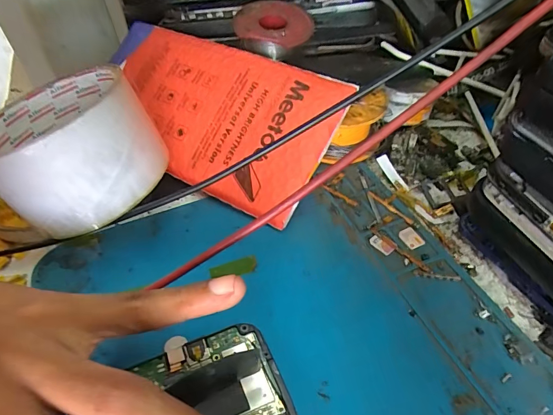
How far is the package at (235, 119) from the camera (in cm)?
23.2
